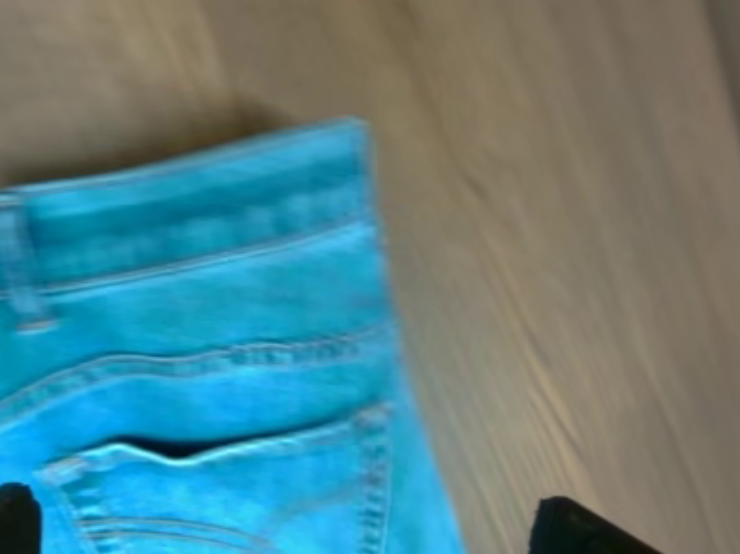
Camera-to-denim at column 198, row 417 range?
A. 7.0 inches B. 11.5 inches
B
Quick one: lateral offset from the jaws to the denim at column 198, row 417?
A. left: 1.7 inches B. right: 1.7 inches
A
